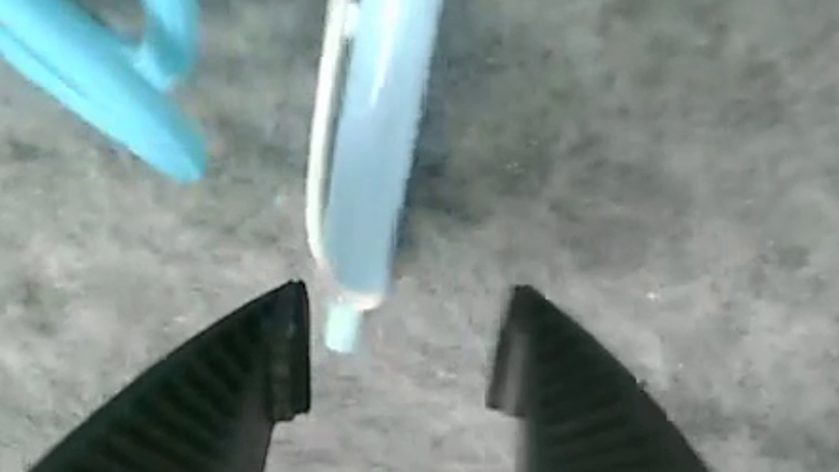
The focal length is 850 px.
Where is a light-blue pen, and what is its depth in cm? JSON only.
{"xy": [394, 10], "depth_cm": 11.2}
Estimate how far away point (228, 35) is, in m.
0.12
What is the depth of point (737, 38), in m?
0.12
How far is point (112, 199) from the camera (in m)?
0.13
